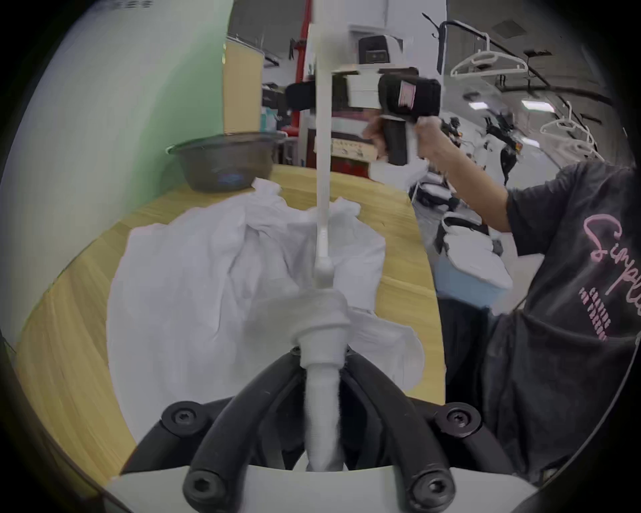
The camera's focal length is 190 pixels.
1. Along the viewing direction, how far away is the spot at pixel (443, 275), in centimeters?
118.2
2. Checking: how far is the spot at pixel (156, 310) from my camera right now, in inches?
7.0
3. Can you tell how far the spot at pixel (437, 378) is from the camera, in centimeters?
16.5
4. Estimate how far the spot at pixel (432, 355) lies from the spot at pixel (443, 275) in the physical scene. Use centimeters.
124.0
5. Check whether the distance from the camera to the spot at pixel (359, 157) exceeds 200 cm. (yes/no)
no
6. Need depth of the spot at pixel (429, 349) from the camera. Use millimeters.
196
